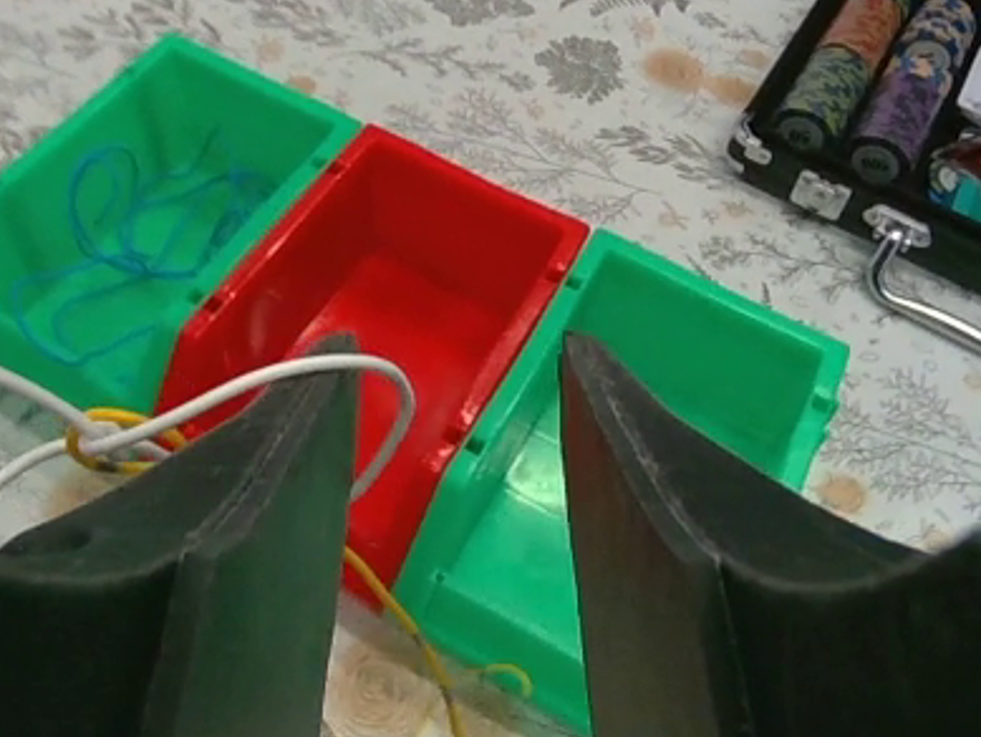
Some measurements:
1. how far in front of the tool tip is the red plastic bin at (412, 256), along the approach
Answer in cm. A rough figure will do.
About 23 cm along the axis.
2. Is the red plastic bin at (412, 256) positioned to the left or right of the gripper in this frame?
It's left for the red plastic bin at (412, 256).
